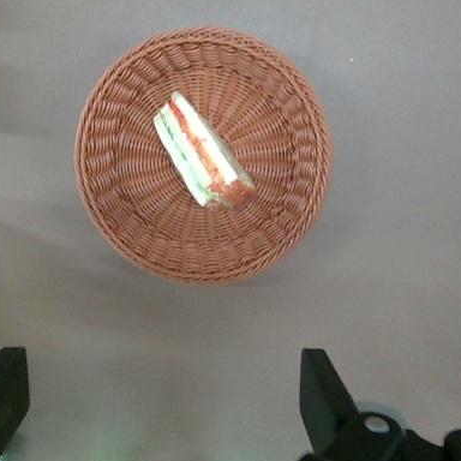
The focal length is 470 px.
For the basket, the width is eleven inches.
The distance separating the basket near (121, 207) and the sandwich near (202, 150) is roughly six inches.
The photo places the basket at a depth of twenty-three inches.
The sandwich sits nineteen inches from the camera.
